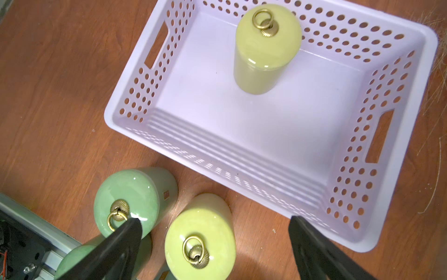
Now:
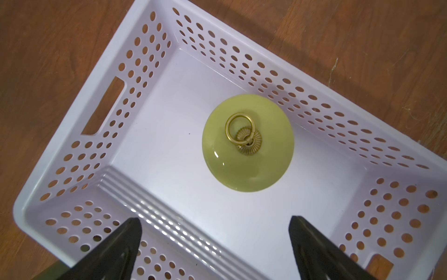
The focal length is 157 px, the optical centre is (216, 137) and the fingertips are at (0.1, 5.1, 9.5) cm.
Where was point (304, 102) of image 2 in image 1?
[313, 21]
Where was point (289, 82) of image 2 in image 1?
[299, 4]
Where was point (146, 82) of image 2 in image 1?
[180, 36]
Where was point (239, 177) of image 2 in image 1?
[264, 55]
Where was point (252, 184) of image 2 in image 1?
[273, 58]
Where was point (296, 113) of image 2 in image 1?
[307, 39]
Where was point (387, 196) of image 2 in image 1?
[381, 77]
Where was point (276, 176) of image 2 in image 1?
[289, 55]
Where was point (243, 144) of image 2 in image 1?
[265, 28]
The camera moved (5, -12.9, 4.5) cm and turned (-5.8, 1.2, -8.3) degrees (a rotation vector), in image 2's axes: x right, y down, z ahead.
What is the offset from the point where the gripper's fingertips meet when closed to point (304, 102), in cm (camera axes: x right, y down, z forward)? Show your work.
In image 1: (313, 21)
Lens distortion: small, but non-square pixels can throw off triangulation
Depth by eye: about 17.1 cm
Right of the camera: about 9.6 cm
Down from the camera: about -3.6 cm
From the fingertips = (right, down, depth) - fingertips = (9.6, -3.6, 17.1) - (0.1, 5.1, 9.5) = (9.5, -8.7, 7.6) cm
Between the fingers? no
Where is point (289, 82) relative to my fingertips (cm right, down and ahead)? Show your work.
In image 1: (299, 4)
Lens distortion: small, but non-square pixels can throw off triangulation
Depth by eye: about 15.7 cm
Right of the camera: about 7.2 cm
Down from the camera: about -5.1 cm
From the fingertips = (right, down, depth) - fingertips = (7.2, -5.1, 15.7) - (0.1, 5.1, 9.5) = (7.1, -10.2, 6.2) cm
Between the fingers? no
